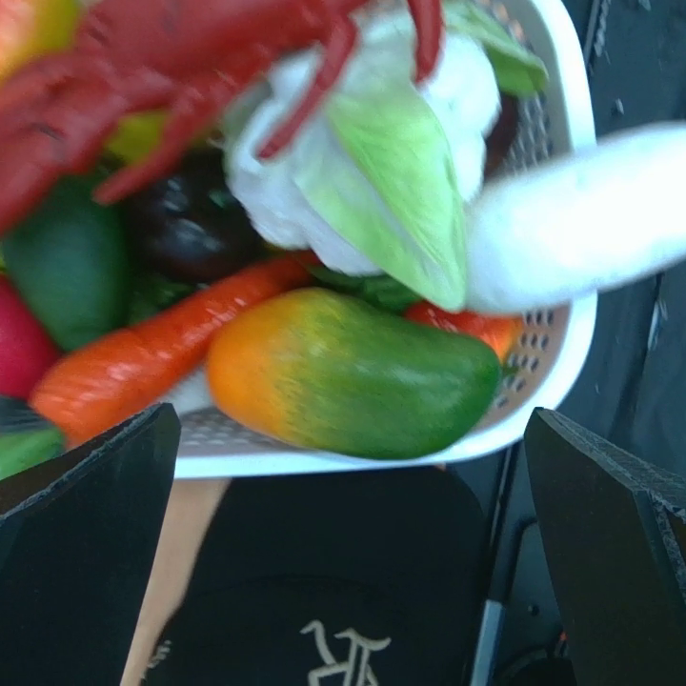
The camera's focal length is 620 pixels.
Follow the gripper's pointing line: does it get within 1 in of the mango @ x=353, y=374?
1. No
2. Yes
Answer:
1.
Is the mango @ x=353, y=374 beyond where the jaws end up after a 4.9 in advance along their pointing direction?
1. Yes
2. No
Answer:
2.
